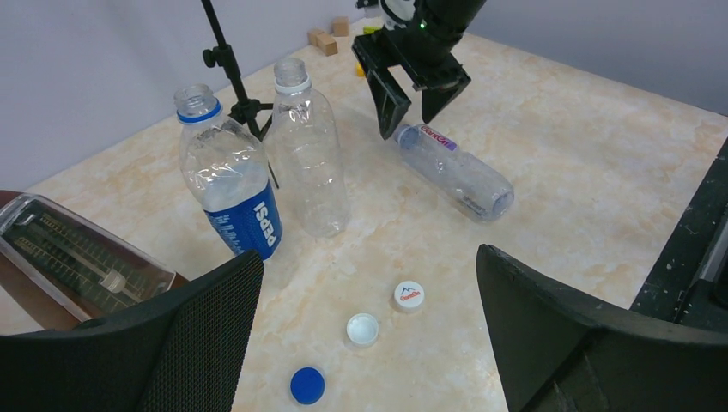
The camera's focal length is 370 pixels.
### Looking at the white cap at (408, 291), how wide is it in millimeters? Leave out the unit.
32

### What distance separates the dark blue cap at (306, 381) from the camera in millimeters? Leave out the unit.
336

